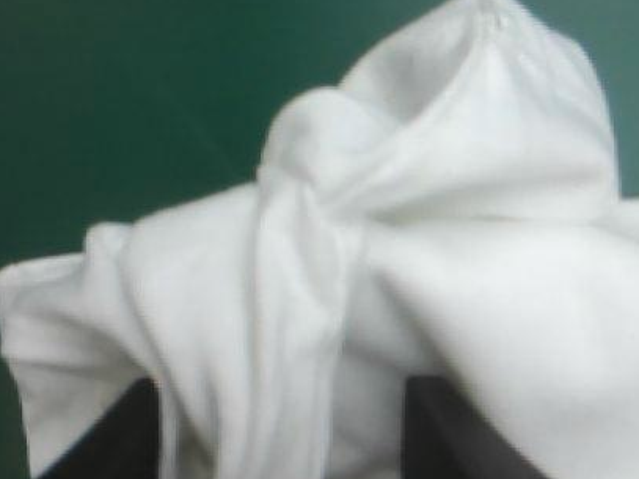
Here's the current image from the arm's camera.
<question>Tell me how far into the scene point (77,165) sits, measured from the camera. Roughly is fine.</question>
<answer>Looks like 7 inches.</answer>
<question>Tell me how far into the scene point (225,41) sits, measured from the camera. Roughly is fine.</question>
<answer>Looks like 6 inches.</answer>
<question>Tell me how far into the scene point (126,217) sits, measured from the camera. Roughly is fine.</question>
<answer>Looks like 7 inches.</answer>
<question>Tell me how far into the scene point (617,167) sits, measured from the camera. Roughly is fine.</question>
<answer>Looks like 6 inches.</answer>
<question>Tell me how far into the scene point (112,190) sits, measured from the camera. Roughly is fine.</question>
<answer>Looks like 7 inches.</answer>
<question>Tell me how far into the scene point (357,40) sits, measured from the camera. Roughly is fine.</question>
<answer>Looks like 6 inches.</answer>
